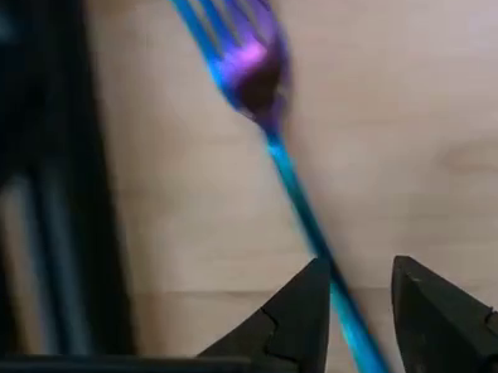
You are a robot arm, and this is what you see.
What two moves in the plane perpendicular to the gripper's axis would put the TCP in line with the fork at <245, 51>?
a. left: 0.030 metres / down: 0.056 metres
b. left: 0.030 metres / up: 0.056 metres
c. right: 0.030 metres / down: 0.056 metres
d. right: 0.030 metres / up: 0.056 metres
b.
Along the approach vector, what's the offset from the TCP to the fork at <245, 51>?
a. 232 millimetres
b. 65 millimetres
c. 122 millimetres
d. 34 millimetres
d.
